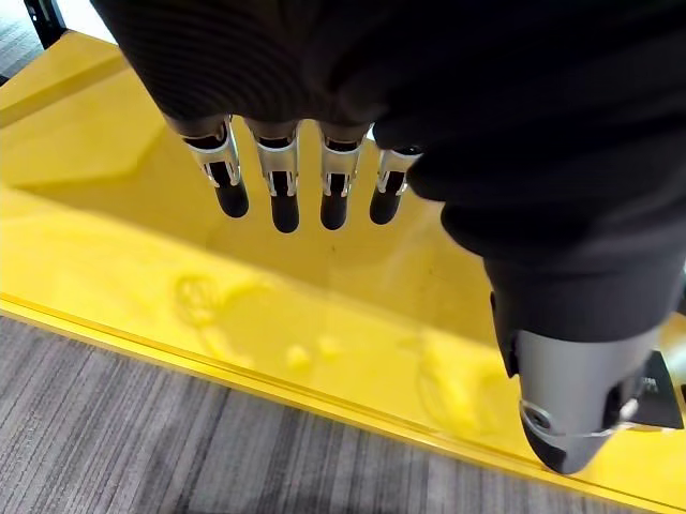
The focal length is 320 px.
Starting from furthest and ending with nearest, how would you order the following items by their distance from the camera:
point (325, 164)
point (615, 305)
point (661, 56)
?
point (325, 164)
point (615, 305)
point (661, 56)

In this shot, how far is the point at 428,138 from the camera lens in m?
0.063

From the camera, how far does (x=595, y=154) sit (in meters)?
0.048

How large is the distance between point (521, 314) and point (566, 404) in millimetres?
33

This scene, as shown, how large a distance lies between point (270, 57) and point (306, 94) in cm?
1.1

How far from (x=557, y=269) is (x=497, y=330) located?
3.4 cm

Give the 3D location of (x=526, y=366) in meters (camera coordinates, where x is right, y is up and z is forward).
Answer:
(0.047, -0.027, 0.086)

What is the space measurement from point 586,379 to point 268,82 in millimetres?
101

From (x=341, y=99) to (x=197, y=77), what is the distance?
3.2 centimetres

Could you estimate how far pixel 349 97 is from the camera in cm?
6.5

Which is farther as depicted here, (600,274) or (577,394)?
(577,394)

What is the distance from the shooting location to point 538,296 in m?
0.069

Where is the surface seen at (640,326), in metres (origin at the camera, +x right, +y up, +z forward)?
(0.058, -0.012, 0.065)

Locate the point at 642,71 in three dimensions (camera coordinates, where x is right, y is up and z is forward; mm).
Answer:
(38, 25, 41)

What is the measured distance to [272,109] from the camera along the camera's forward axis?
0.264 ft

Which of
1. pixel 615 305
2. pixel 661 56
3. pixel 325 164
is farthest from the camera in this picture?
pixel 325 164

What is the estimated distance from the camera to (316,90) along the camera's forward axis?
0.072 metres

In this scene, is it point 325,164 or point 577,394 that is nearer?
point 577,394

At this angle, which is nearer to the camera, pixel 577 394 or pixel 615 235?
pixel 615 235

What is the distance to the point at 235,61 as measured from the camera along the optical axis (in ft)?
0.220

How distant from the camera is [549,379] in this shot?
83 millimetres

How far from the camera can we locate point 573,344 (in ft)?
0.237

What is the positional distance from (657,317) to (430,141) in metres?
0.057
